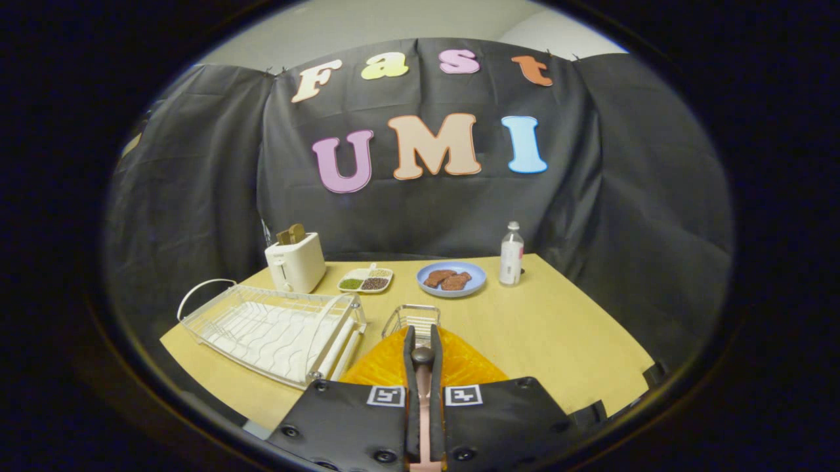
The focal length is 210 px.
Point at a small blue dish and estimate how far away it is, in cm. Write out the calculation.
Position in the image: (456, 266)
Opposite edges: (417, 279), (485, 279)
Size in pixels = 485 - 417 = 68 px
True size ≈ 20.7 cm
Distance = focal length · true size / size in pixels = 210 · 20.7 / 68 = 63.9 cm
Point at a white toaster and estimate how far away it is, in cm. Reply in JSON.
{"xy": [296, 259], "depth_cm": 54.0}
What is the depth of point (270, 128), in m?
0.77
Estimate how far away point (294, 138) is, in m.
0.81
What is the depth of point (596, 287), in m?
0.75
